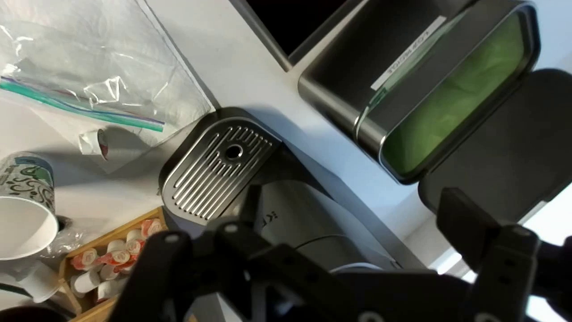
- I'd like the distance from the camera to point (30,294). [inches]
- Approximately 19.4 in.
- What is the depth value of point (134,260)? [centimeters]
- Approximately 54.5 cm.
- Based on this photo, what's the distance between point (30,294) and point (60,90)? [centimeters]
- Approximately 32.0 cm.
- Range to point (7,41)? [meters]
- Approximately 0.353 m.
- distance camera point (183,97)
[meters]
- Approximately 0.463 m.
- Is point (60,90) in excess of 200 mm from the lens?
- Yes.
